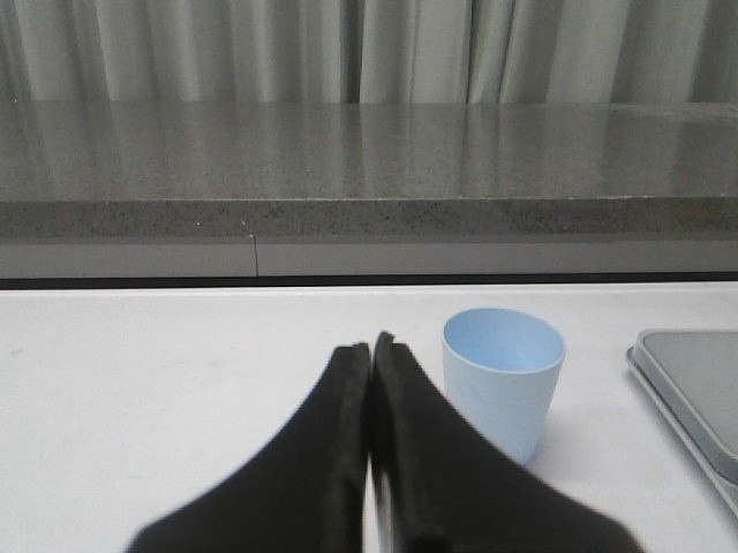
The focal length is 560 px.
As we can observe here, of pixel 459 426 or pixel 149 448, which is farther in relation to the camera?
pixel 149 448

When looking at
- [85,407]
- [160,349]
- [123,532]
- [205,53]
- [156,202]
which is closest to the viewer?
[123,532]

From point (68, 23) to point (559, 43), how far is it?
0.964 m

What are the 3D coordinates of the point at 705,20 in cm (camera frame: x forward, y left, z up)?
(111.0, -65.3, 45.0)

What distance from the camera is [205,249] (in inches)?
22.94

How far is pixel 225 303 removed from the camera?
0.560 meters

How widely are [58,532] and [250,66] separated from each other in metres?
0.975

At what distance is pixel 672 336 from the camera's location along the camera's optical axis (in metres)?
0.439

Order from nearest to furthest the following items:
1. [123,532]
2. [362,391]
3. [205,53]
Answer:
[362,391] < [123,532] < [205,53]

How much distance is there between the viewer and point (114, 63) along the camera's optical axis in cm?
106.3

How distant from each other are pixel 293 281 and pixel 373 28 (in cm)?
68.9

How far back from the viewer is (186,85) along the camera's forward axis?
1101 mm

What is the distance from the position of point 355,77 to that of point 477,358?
34.75 inches

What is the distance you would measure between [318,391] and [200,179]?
556 millimetres

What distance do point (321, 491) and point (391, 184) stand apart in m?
0.547

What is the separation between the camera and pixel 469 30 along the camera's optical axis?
3.659 ft

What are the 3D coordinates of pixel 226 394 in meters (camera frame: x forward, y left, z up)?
(0.430, 0.109, -0.109)

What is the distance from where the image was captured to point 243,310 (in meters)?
0.548

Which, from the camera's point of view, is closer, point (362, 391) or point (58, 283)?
point (362, 391)

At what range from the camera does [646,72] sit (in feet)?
3.951

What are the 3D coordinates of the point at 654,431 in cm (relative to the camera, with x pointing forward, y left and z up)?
(39.7, -19.8, -12.6)

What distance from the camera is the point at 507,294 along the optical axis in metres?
0.584

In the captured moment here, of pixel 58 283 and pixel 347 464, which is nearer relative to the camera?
pixel 347 464
